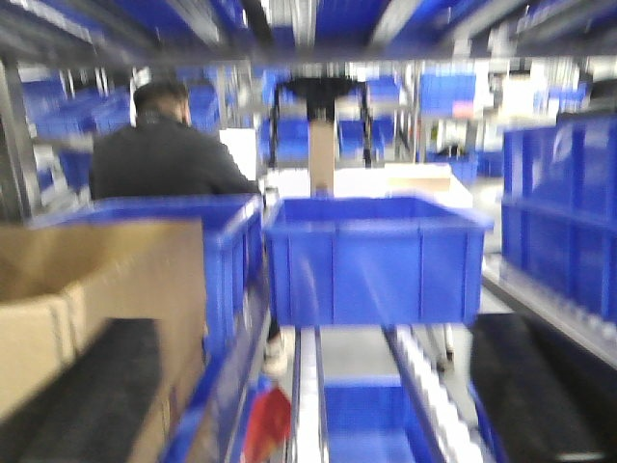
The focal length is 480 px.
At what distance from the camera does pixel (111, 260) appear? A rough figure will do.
about 63cm
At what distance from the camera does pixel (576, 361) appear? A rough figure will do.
about 9cm
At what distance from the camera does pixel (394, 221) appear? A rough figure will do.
about 107cm
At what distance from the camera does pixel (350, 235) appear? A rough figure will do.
about 72cm
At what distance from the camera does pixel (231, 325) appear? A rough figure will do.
about 68cm
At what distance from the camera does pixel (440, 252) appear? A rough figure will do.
about 74cm
